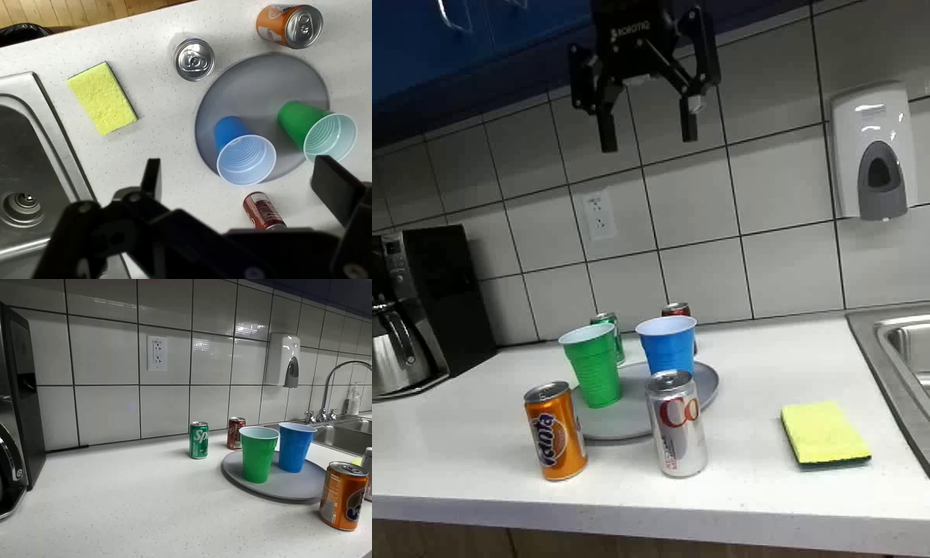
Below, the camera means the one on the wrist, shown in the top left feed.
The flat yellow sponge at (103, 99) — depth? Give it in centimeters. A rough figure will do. Depth: 47 centimeters.
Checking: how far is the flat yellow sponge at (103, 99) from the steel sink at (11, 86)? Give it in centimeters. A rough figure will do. It's about 14 centimeters.
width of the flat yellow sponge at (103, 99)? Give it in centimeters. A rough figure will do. About 7 centimeters, judging by the image.
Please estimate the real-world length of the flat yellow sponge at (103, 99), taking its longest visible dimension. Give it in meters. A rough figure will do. Roughly 0.11 meters at its longest.
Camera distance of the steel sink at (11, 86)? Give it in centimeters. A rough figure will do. 46 centimeters or so.
